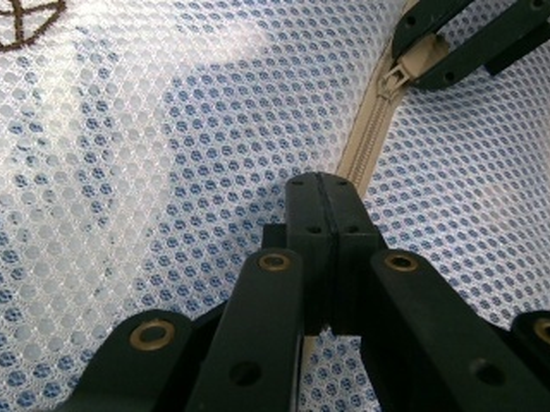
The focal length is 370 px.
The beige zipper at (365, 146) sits 10.8 cm from the camera.
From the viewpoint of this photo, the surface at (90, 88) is 10.0 cm away.
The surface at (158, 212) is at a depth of 9.8 cm.
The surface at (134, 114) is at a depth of 10.1 cm.
